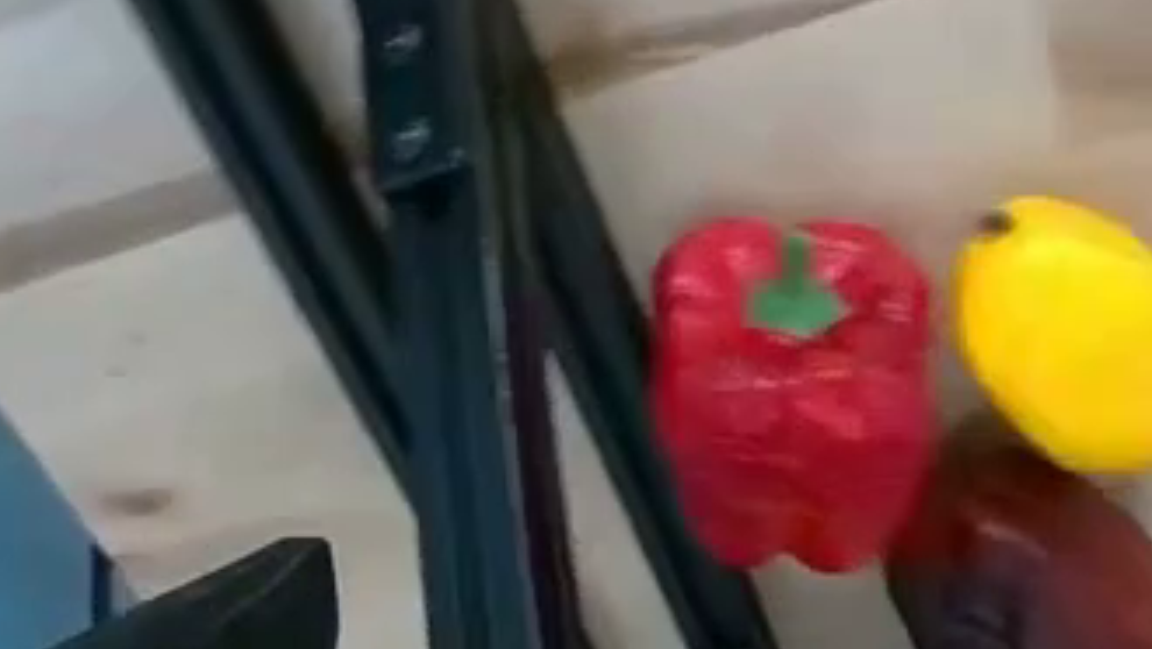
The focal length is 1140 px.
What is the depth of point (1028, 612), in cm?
25.6
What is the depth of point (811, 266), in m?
0.25
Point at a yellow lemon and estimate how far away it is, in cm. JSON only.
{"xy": [1094, 343], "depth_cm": 23.7}
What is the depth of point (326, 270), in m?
0.28
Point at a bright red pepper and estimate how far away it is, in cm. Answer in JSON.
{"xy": [790, 396], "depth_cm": 24.4}
